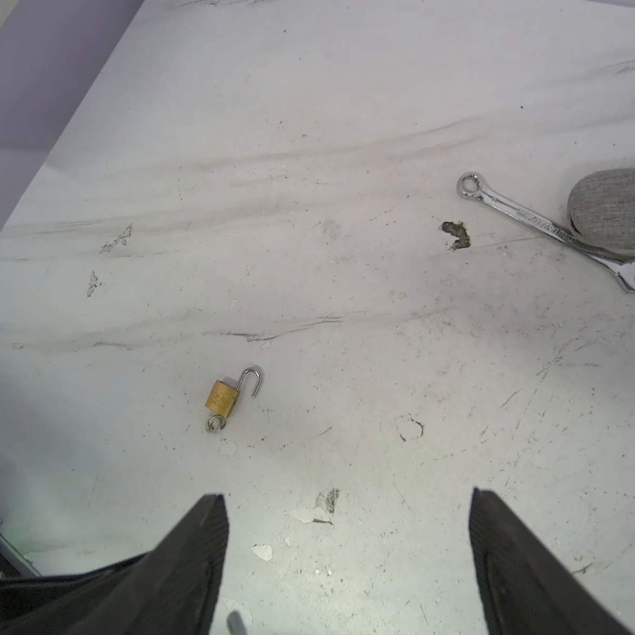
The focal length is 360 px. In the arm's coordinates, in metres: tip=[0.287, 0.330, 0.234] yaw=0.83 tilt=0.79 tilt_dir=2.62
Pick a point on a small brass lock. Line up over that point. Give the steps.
Small brass lock: at (220, 402)
Spot straight below the gripper: (396, 453)
Error right in the picture ≈ -0.156 m
Error up in the picture ≈ 0.040 m
Picture right, in the arm's axes = (cos(yaw), sin(yaw)) = (cos(0.83), sin(0.83)) = (0.675, 0.738)
Picture up, in the arm's axes = (-sin(yaw), cos(yaw)) = (-0.738, 0.675)
Move = error right · picture right + error up · picture up = -0.156 · (0.675, 0.738) + 0.040 · (-0.738, 0.675) = (-0.135, -0.088) m
New position = tip + move = (0.287, 0.330) + (-0.135, -0.088) = (0.152, 0.242) m
Distance to move = √((-0.135)² + (-0.088)²) = 0.161 m
Lined up before the move (within 0.02 m)? 0.161 ≥ 0.02, so no
